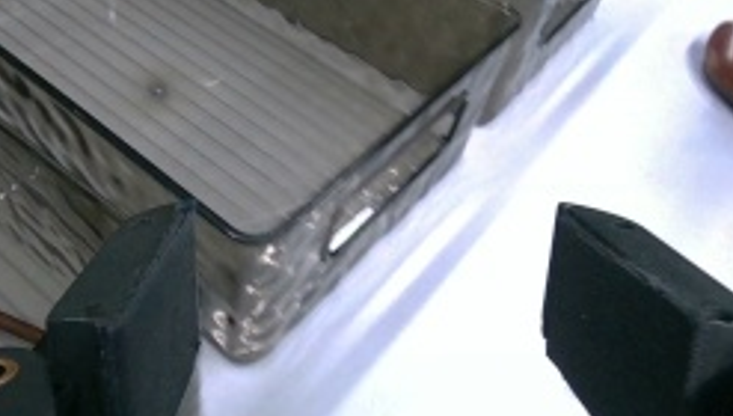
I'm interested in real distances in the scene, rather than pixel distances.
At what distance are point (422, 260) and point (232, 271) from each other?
0.345 feet

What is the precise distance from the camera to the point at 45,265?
0.751ft

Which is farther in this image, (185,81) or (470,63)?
(185,81)

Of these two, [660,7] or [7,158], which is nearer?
[7,158]

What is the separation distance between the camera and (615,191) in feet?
1.021

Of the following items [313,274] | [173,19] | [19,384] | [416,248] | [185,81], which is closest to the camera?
[19,384]

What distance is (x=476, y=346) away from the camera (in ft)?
0.808

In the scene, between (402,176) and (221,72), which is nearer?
(402,176)

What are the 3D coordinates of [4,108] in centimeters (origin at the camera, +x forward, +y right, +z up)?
(21.5, -12.6, 3.5)

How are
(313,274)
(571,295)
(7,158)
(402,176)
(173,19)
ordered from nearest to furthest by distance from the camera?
(571,295) → (7,158) → (313,274) → (402,176) → (173,19)

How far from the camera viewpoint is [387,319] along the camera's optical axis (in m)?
0.245

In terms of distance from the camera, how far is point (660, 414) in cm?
7.6

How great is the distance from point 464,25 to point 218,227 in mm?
156

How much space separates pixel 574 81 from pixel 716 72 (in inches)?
3.17

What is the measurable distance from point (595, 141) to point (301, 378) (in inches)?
7.72

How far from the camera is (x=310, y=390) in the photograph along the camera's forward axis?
0.223 m

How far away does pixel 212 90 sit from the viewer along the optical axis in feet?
0.998

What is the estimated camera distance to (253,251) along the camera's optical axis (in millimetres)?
168

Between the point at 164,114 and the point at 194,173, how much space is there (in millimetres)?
38

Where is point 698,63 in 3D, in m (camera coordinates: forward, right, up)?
(0.387, 0.192, 0.084)

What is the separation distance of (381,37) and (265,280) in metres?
0.165

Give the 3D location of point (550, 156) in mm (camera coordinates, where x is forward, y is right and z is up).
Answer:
(319, 88, 25)

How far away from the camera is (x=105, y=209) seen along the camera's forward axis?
0.164m
